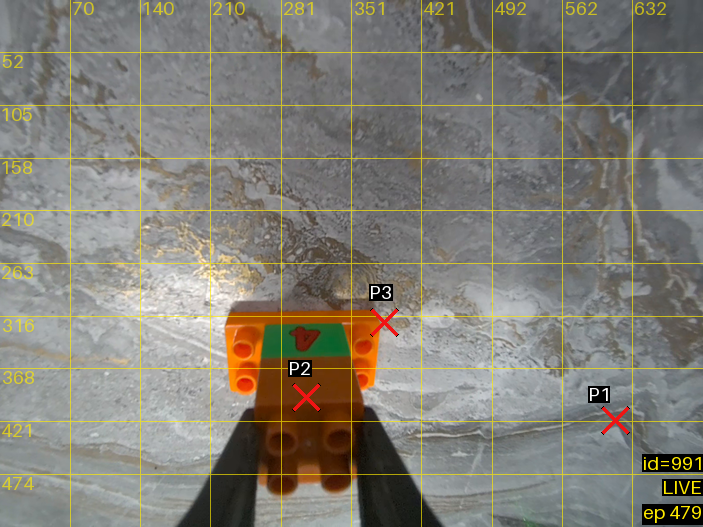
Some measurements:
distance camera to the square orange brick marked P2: 0.083 m
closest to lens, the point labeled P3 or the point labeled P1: the point labeled P3
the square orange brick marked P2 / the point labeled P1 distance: 0.194 m
